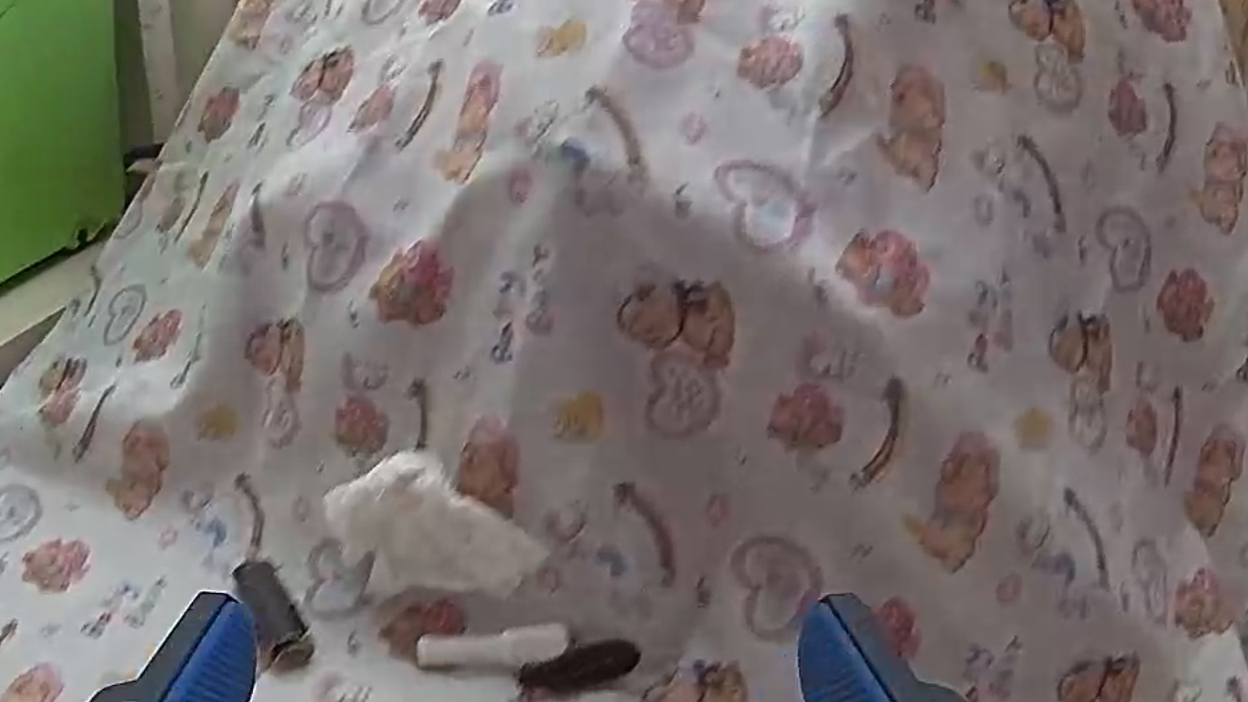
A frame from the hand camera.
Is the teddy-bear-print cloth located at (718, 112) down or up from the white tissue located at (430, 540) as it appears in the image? up
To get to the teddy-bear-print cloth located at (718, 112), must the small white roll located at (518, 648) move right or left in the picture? right
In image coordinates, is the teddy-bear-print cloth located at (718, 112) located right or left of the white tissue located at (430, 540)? right
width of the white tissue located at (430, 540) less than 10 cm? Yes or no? yes
